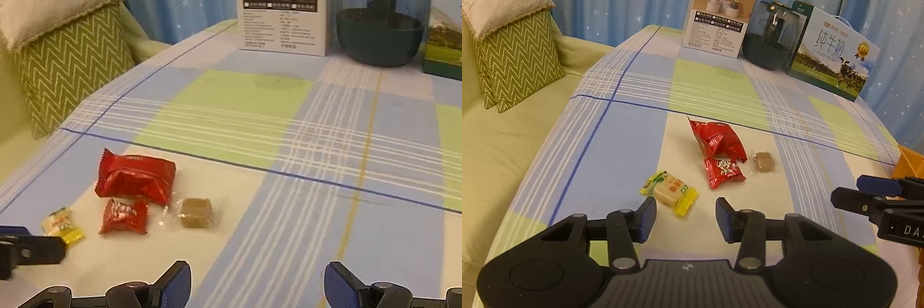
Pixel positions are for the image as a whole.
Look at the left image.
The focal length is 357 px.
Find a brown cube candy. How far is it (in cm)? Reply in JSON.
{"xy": [197, 212], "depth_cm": 25.4}
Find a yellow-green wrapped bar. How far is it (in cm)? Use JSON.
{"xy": [64, 226], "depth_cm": 25.0}
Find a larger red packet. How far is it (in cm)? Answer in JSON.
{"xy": [134, 176], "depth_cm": 26.2}
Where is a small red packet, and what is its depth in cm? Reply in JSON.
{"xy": [123, 215], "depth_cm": 24.8}
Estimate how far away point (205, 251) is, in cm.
23.8
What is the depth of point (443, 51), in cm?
40.2
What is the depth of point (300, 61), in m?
0.47
